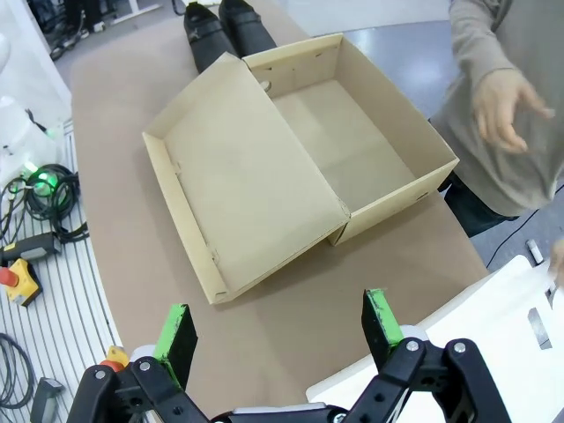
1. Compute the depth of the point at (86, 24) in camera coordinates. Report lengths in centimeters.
Its depth is about 214.3 centimeters.
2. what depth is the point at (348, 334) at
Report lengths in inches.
It's about 20.9 inches away.
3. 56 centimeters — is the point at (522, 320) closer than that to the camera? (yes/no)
Yes
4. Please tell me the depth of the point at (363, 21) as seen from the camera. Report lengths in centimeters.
The camera is 197.5 centimeters from the point at (363, 21).
